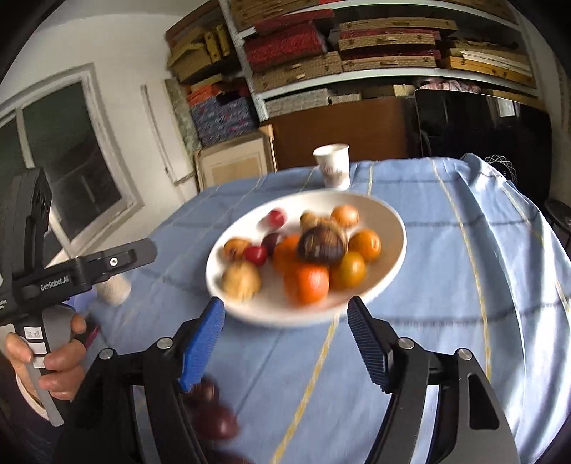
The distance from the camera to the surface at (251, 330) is 0.22 meters.
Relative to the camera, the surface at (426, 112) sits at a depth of 0.77 meters.
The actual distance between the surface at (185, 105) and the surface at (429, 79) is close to 1.69 meters.
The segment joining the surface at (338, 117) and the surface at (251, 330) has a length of 1.19 meters.
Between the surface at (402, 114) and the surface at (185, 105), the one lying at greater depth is the surface at (185, 105).
